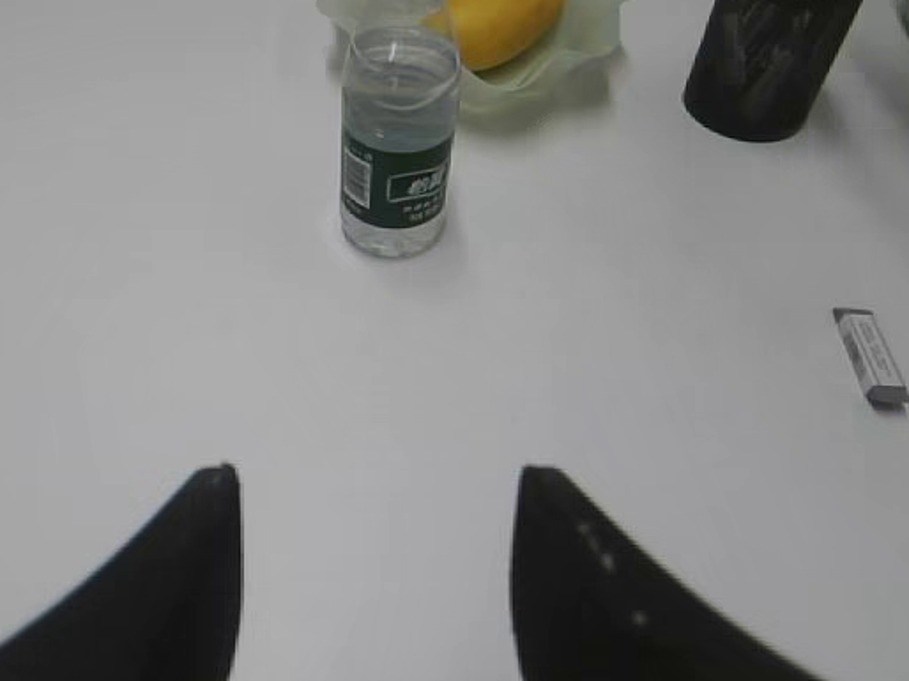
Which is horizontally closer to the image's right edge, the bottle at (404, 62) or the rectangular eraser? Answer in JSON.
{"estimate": "the rectangular eraser"}

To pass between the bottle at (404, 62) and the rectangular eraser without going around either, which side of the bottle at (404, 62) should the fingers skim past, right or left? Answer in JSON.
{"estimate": "right"}

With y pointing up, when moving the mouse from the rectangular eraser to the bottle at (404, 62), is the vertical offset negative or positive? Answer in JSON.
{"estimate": "positive"}

